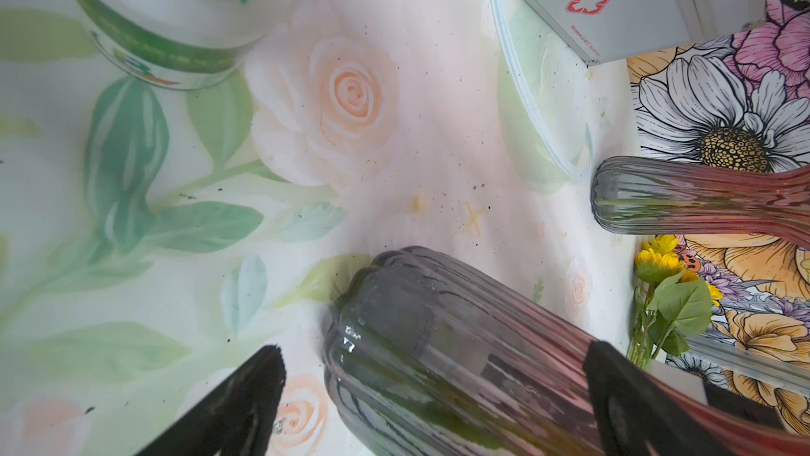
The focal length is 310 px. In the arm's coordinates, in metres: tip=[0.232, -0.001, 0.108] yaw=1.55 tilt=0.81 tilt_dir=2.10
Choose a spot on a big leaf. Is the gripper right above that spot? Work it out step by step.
Big leaf: at (126, 152)
Going straight down, the gripper lands at: (312, 273)
Offset right in the image ~ -0.070 m
Offset up in the image ~ 0.062 m
Image right, in the arm's axes = (cos(yaw), sin(yaw)) = (cos(1.55), sin(1.55)) = (0.021, 1.000)
Image up, in the arm's axes = (-sin(yaw), cos(yaw)) = (-1.000, 0.021)
Move = offset right * image right + offset up * image up = -0.070 * (0.021, 1.000) + 0.062 * (-1.000, 0.021) = (-0.063, -0.069) m
Goal = tip + move = (0.232, -0.001) + (-0.063, -0.069) = (0.169, -0.070) m
Distance to move = sqrt((-0.063)**2 + (-0.069)**2) = 0.093 m
Lined up (within 0.02 m)? 0.093 >= 0.02, so no
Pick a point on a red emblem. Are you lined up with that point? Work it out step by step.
Red emblem: at (588, 2)
Going straight down, the gripper lands at: (312, 273)
Offset right in the image ~ 0.247 m
Offset up in the image ~ 0.194 m
Image right, in the arm's axes = (cos(yaw), sin(yaw)) = (cos(1.55), sin(1.55)) = (0.021, 1.000)
Image up, in the arm's axes = (-sin(yaw), cos(yaw)) = (-1.000, 0.021)
Move = offset right * image right + offset up * image up = 0.247 * (0.021, 1.000) + 0.194 * (-1.000, 0.021) = (-0.189, 0.251) m
Goal = tip + move = (0.232, -0.001) + (-0.189, 0.251) = (0.043, 0.250) m
Distance to move = sqrt((-0.189)**2 + 0.251**2) = 0.314 m
Lined up (within 0.02 m)? 0.314 >= 0.02, so no
